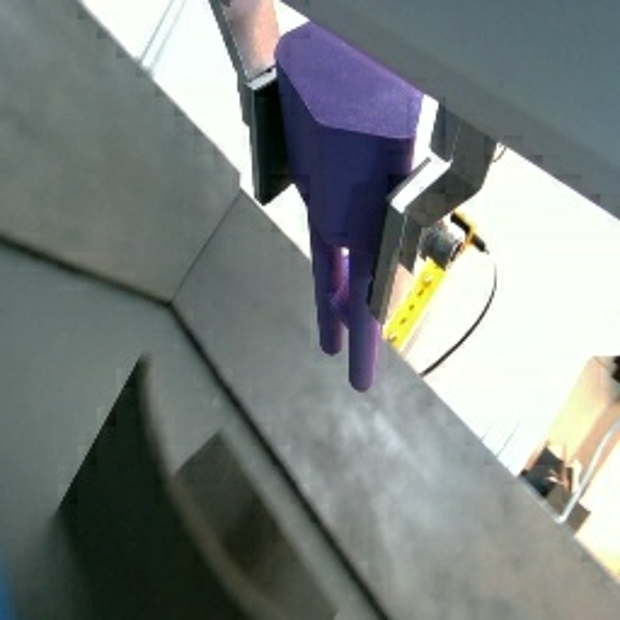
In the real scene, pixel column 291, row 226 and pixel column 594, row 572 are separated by 523 millimetres, point to point.
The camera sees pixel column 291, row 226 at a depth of 664 millimetres.
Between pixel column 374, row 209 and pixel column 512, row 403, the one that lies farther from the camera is pixel column 512, row 403.
